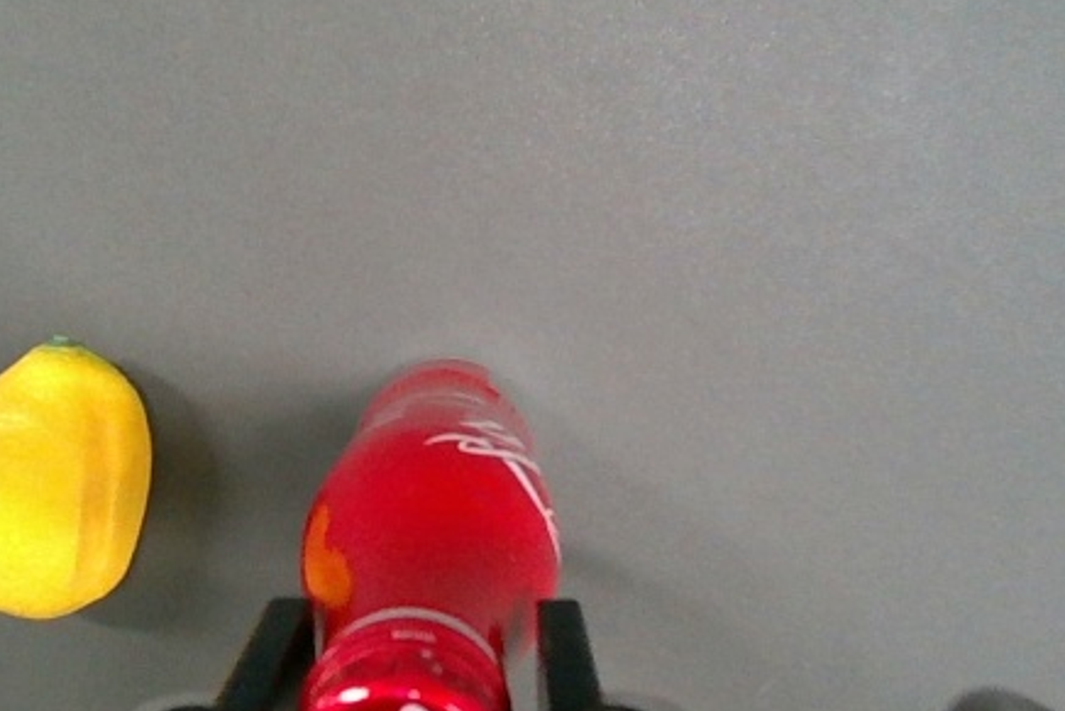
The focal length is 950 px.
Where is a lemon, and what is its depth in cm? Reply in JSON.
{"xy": [45, 489], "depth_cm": 24.4}
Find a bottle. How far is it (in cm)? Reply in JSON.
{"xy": [428, 543], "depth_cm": 14.7}
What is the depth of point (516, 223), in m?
0.28
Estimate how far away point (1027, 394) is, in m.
0.29
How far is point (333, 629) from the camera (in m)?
0.14
